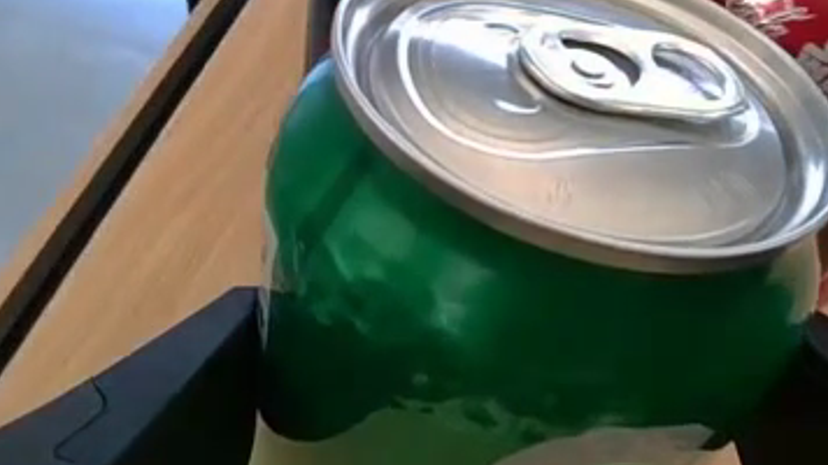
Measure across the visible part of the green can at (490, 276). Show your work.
True size: about 5.8 cm
Endpoints: (267, 262), (817, 298)
Size in the image = sqrt((817 - 267)^2 + (298 - 262)^2) = 551 px
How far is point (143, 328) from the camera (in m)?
0.188
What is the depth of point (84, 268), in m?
0.197
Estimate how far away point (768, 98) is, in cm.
8.4
